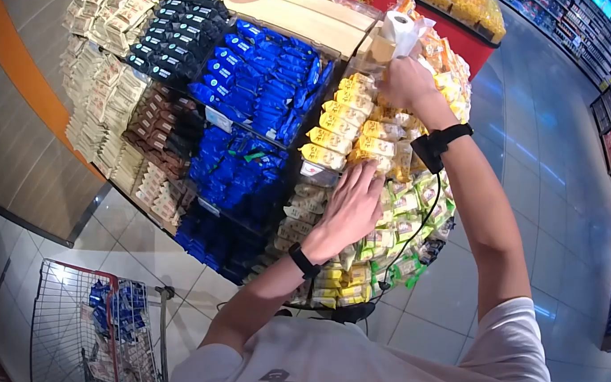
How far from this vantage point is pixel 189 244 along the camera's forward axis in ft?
2.93

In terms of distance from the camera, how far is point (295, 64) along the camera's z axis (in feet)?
1.85

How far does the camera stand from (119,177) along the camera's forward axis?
960 millimetres

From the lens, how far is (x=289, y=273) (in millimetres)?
441

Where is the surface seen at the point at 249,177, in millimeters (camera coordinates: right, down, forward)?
(-154, -37, 741)

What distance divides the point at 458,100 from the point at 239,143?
591 mm

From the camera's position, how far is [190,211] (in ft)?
2.95

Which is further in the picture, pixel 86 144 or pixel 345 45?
pixel 86 144

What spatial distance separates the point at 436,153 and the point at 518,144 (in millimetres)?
2507

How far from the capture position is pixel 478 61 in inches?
74.40

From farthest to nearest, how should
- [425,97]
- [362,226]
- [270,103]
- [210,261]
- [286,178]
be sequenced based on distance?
1. [210,261]
2. [286,178]
3. [270,103]
4. [362,226]
5. [425,97]

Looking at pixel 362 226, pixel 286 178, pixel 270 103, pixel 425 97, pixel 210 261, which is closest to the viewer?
pixel 425 97

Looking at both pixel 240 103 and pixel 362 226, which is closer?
pixel 362 226

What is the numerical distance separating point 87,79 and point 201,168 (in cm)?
64.2

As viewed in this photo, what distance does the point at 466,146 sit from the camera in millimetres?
348

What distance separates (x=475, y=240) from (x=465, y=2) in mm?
2219

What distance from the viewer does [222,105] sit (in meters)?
0.59

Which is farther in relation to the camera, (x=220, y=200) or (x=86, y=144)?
(x=86, y=144)

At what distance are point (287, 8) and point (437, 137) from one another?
1.721ft

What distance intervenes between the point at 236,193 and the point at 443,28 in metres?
2.44

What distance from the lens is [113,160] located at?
961 millimetres

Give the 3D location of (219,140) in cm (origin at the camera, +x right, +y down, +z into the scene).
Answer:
(-24.3, -14.0, 73.8)

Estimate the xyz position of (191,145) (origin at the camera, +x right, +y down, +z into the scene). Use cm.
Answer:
(-34.3, -12.9, 76.5)
